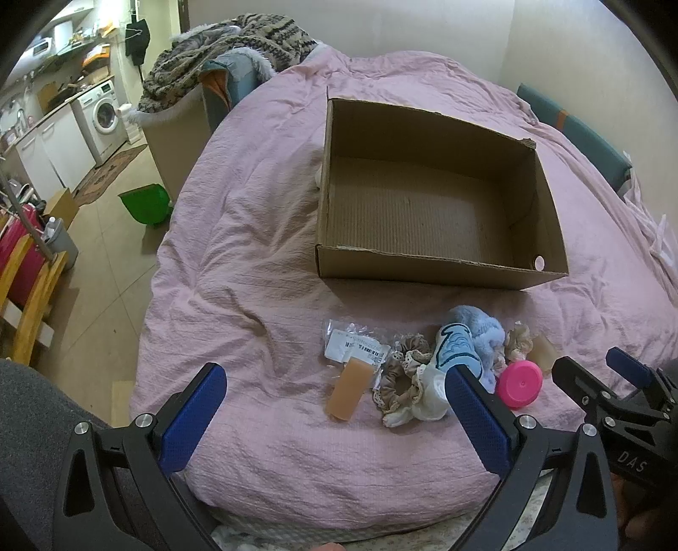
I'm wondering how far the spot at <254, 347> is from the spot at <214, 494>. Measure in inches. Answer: Roughly 5.7 in
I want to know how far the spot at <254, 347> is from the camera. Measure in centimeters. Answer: Roughly 23.4 cm
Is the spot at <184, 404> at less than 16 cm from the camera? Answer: Yes
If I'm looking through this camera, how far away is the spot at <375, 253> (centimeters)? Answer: Roughly 20.0 cm
